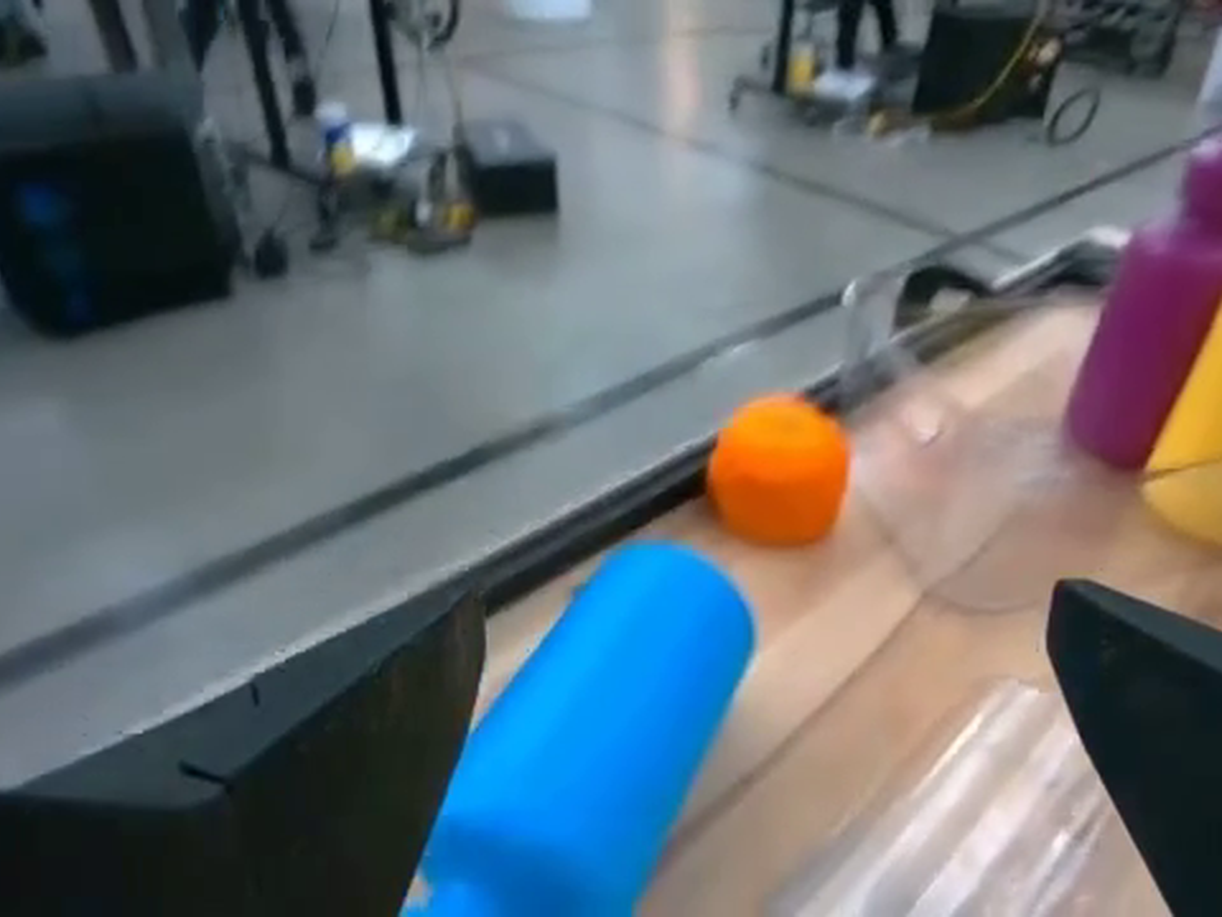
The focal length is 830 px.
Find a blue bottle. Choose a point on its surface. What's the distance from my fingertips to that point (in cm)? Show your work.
Where the fingertips would meet: at (776, 612), depth: about 11.0 cm
Blue bottle: at (604, 709), depth: about 26.1 cm
Forward = object depth - fingertip depth = 26.1 - 11.0 = 15.1 cm
Right of the fingertips: about -4.0 cm
Down from the fingertips: about 5.8 cm
Total distance = sqrt(forward^2 + right^2 + down^2) = sqrt(15.1^2 + (-4.0)^2 + 5.8^2) = 16.7 cm
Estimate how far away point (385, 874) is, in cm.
8.0
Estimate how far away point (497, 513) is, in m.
1.680
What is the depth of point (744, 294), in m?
2.477
